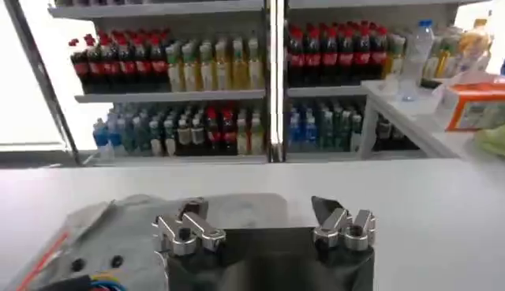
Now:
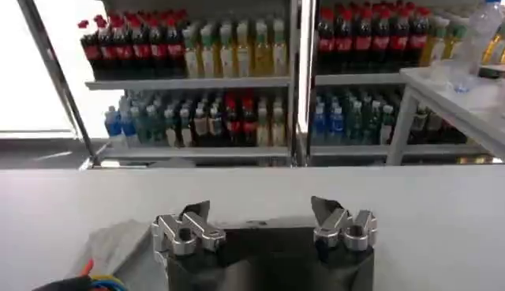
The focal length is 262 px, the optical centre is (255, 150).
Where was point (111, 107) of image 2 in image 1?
[99, 120]
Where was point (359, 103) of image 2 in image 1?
[330, 113]
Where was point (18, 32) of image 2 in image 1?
[10, 49]
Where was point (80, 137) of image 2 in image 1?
[69, 149]
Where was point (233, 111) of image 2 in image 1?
[214, 121]
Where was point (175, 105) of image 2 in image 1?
[160, 117]
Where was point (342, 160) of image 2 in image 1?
hidden
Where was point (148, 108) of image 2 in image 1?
[134, 120]
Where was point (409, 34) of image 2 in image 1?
[370, 51]
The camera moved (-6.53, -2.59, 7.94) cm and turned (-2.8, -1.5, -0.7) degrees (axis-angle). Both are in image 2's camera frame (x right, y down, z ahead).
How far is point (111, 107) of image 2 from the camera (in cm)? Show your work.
Match in image 1: (99, 120)
Lens distortion: small
Without the rotation = (99, 120) rotated by (2.8, 1.5, 0.7) degrees = (108, 106)
Disparity in x = 108 − 111 = -3 px, too small to triangulate
Depth ≈ 127.5 cm
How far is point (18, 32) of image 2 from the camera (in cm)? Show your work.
Match in image 1: (10, 49)
Lens distortion: small
Without the rotation = (10, 49) rotated by (2.8, 1.5, 0.7) degrees = (19, 34)
Disparity in y = 34 − 32 = 2 px, too small to triangulate
Depth ≈ 170.4 cm
